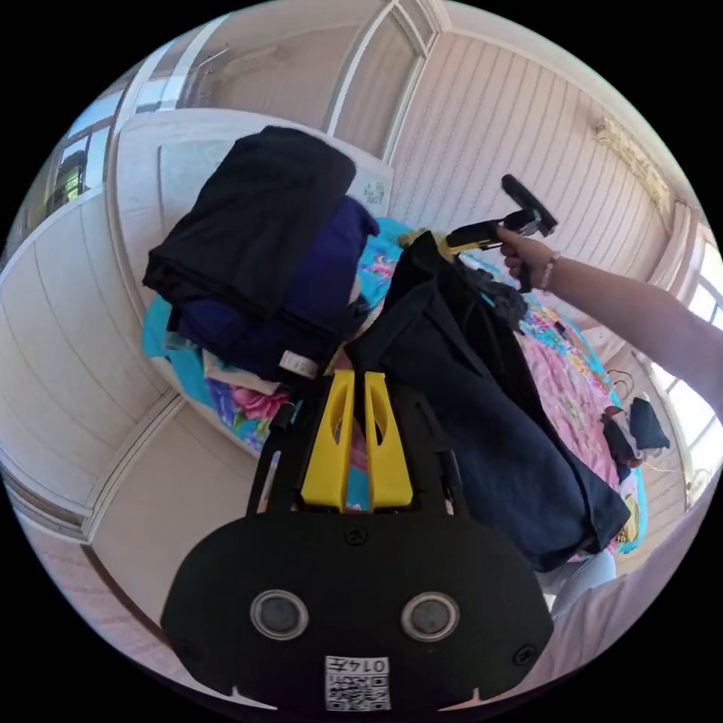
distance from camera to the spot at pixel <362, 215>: 0.276 metres
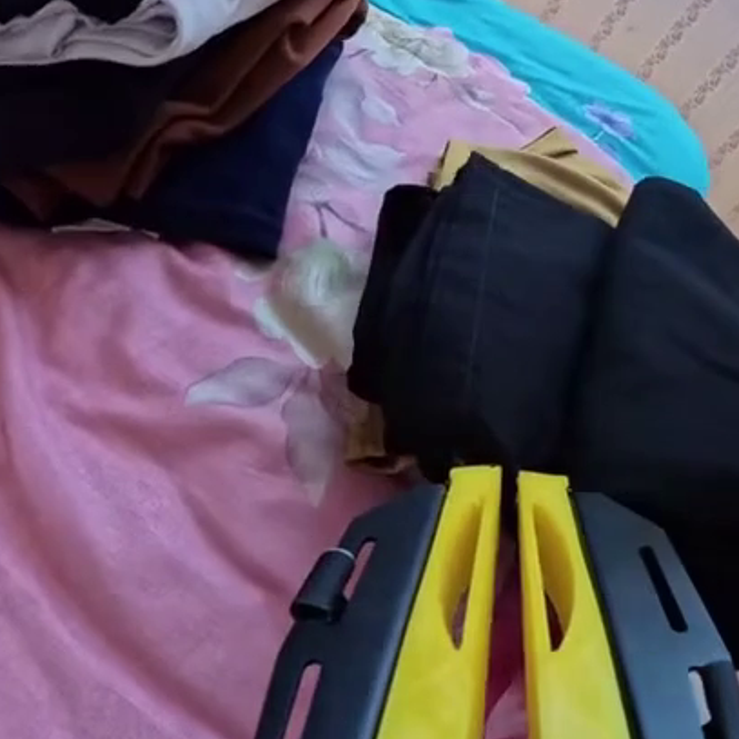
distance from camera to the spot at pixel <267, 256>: 0.206 metres
